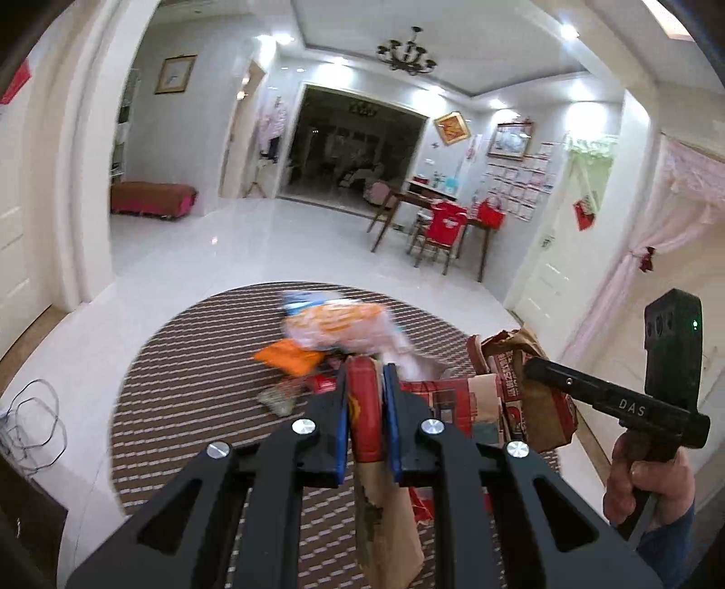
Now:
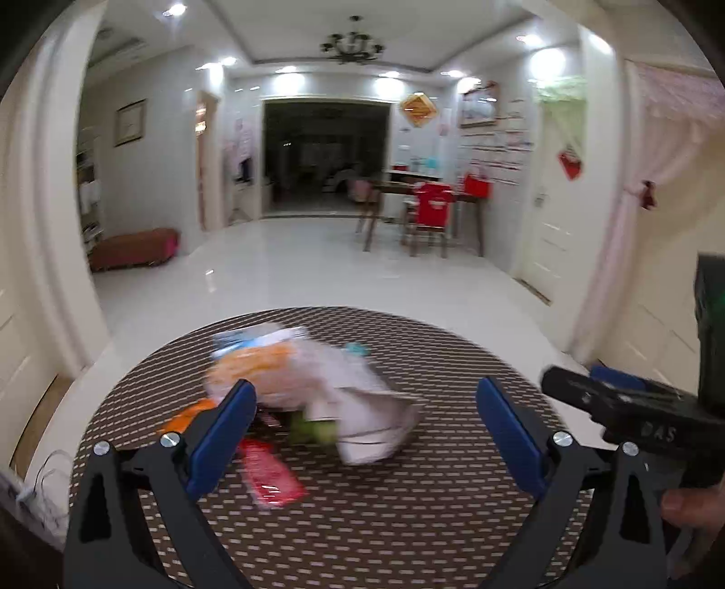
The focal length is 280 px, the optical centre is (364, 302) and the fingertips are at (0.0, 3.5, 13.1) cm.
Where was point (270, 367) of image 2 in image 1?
[363, 318]
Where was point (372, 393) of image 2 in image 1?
[420, 354]
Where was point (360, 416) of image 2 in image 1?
[412, 370]
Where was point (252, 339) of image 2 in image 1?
[320, 300]
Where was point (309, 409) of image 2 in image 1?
[382, 356]
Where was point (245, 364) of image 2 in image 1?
[335, 315]
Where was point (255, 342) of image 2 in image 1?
[329, 301]
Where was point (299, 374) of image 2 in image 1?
[383, 328]
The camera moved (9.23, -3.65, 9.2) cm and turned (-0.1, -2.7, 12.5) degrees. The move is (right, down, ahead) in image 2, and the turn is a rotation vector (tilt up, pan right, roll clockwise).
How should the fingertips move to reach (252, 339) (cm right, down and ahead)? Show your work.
Same point in image 1: (320, 300)
Lens distortion: too large to triangulate
Depth ≈ 32.2 cm
Right of the camera ≈ -13.7 cm
Down from the camera ≈ 4.5 cm
From the fingertips = (right, down, depth) − fingertips = (-13.7, 4.5, 32.2) − (0.0, 3.5, 13.1) = (-13.7, 1.0, 19.1) cm
Between the fingers? no
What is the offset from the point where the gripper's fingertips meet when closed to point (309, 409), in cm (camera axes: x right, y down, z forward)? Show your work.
Same point in image 1: (382, 356)
Lens distortion: small
With the camera's turn undone = (382, 356) rotated by (0.1, 2.7, -12.5) degrees = (406, 349)
Parallax in x = 406 − 309 = 97 px
Pixels from centre = 406 − 364 = 42 px
Depth = (focal length × move right − pixels from centre × move ahead) ÷ parallax = (280 × 9.23 − 42 × 9.2) ÷ 97 = (2584.4 − 386.4) ÷ 97 = 2198 ÷ 97 = 22.7 cm
Right of the camera ≈ -4.8 cm
Down from the camera ≈ 9.2 cm
From the fingertips = (right, down, depth) − fingertips = (-4.8, 9.2, 22.7) − (0.0, 3.5, 13.1) = (-4.8, 5.7, 9.6) cm
Between the fingers? no
